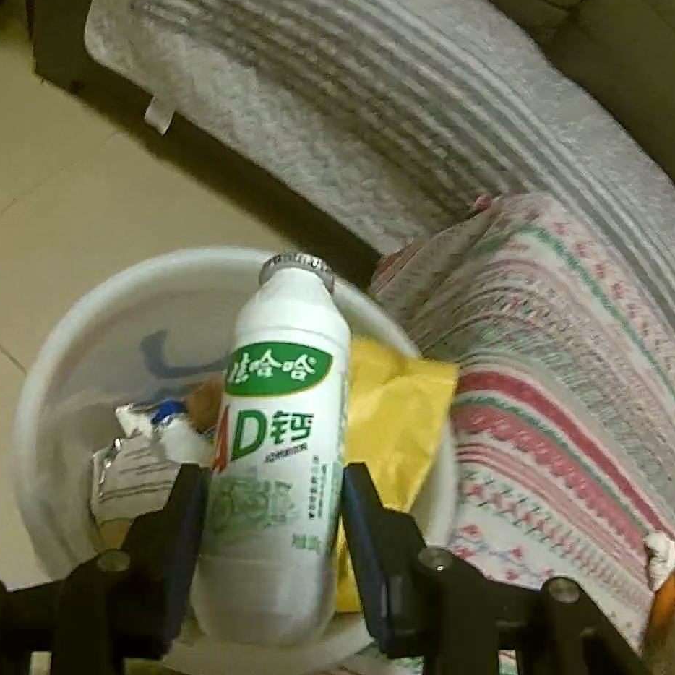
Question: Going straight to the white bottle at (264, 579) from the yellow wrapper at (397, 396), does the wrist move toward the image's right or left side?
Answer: left

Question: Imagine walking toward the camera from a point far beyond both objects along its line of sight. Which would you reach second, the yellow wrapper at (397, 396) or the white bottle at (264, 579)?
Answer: the white bottle

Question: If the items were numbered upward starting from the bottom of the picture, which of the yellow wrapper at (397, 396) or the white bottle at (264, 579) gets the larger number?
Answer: the yellow wrapper

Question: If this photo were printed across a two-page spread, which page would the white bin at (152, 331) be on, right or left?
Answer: left

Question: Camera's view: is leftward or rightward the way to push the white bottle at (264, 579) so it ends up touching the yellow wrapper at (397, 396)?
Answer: rightward

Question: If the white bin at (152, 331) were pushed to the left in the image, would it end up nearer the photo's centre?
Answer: no

